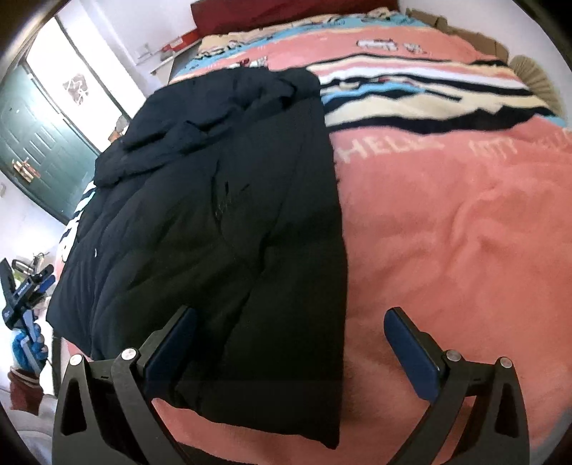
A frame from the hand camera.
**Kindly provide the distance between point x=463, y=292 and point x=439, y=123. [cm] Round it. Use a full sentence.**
The estimated distance from point x=439, y=123 to point x=463, y=292 is 20 cm.

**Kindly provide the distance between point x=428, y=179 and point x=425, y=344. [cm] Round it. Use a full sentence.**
The estimated distance from point x=425, y=344 to point x=428, y=179 is 12 cm.

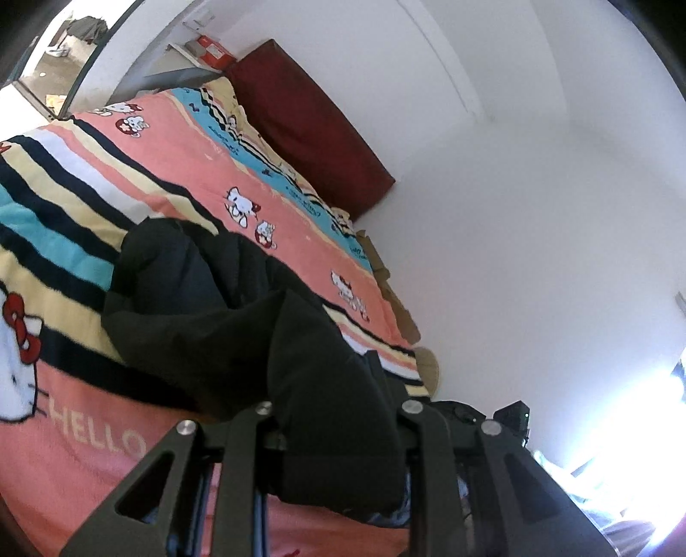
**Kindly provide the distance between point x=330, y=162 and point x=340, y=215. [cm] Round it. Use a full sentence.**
The estimated distance from point x=340, y=215 to point x=330, y=162 is 38 cm.

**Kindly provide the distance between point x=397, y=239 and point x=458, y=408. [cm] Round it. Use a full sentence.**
The estimated distance from point x=458, y=408 to point x=397, y=239 is 140 cm.

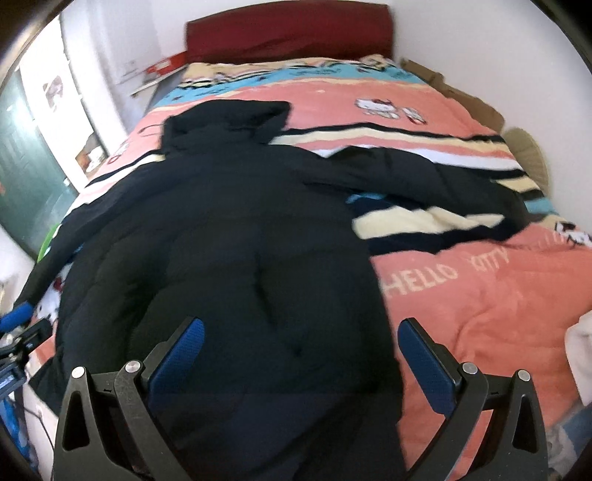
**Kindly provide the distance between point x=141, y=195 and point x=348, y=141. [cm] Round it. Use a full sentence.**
The estimated distance from point x=348, y=141 to point x=141, y=195 is 48 cm.

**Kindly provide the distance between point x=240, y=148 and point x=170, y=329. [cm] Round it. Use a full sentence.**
The estimated distance from point x=170, y=329 to point x=240, y=148 is 39 cm.

